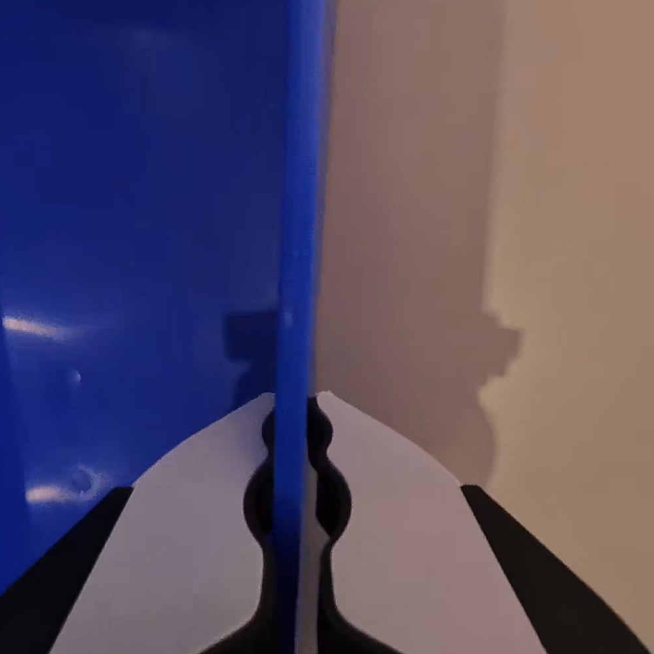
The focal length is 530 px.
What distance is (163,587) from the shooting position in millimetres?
70

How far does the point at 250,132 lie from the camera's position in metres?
0.171

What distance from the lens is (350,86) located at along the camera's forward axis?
17.3 cm

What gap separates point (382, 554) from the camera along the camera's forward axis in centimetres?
7.7

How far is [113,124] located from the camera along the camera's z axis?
17.7 centimetres

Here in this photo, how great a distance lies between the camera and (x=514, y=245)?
0.567ft

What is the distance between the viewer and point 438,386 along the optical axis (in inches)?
7.15

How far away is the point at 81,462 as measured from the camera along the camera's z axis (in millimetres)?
199

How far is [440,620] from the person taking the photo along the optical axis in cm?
6.6
